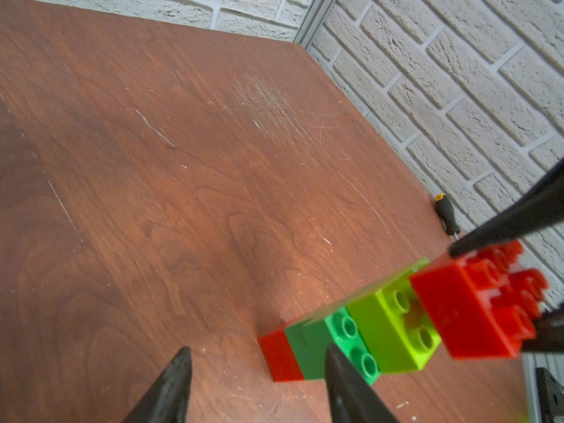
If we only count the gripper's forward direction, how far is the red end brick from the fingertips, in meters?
Around 0.043 m
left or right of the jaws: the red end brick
Right
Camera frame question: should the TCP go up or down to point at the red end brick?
Down
